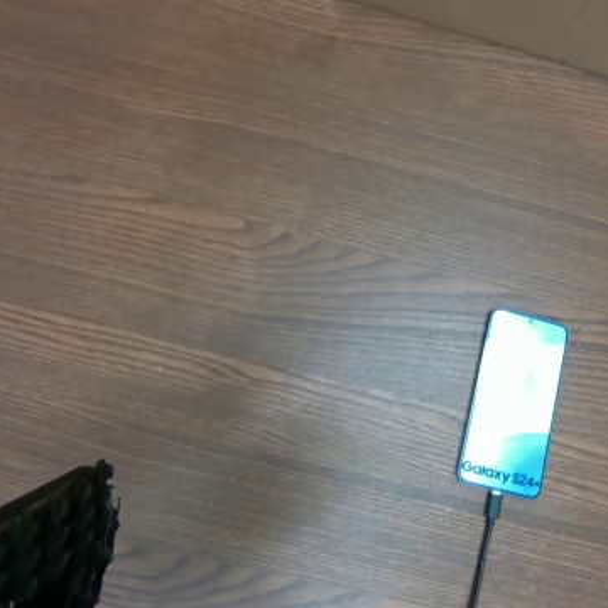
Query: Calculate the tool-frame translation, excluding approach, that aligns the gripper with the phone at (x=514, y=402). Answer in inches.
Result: 4.8 inches to the right and 8.7 inches down.
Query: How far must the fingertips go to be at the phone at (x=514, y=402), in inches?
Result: 16.4 inches.
